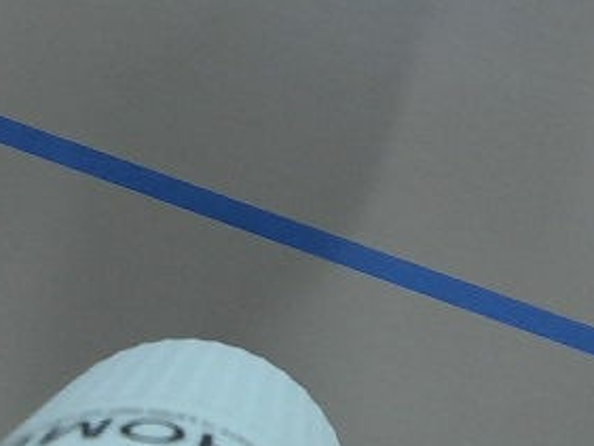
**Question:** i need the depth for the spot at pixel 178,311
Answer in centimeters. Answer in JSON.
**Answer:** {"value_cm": 38.1}

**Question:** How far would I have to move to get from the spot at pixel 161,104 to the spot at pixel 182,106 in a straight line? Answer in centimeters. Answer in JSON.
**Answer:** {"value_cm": 0.8}

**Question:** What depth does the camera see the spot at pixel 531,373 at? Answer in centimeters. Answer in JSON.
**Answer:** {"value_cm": 38.1}

